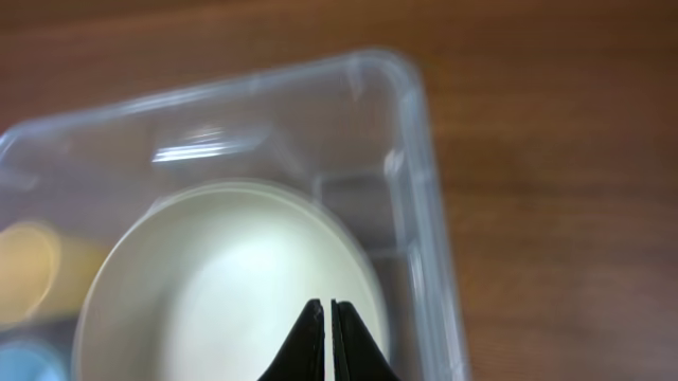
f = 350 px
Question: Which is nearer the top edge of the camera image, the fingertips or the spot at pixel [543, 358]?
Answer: the fingertips

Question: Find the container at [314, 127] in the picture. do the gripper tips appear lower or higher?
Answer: lower

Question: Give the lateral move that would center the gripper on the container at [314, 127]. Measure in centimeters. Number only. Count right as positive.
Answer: -2.3

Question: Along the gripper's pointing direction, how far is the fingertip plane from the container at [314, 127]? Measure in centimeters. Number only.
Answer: 25.3

